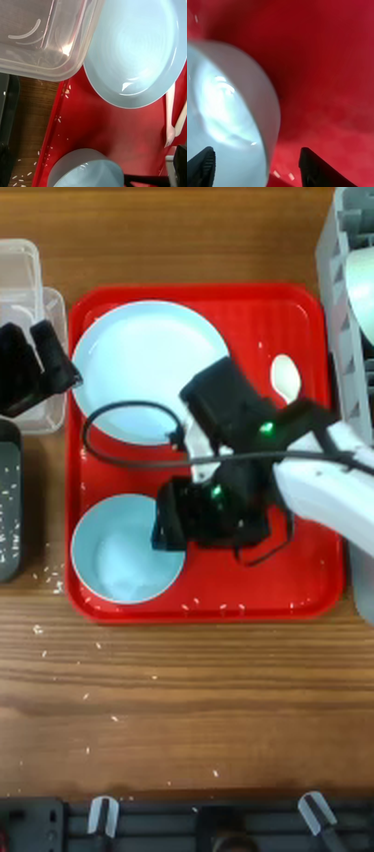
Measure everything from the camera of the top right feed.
Sideways, where's the small pale blue bowl located at (196, 98) compared to the fingertips? In millimetres, please.
55 millimeters to the left
Please estimate how far the small pale blue bowl located at (196, 98) lies ahead of the gripper tips along its pointing axis. In millimetres, please.
65 millimeters
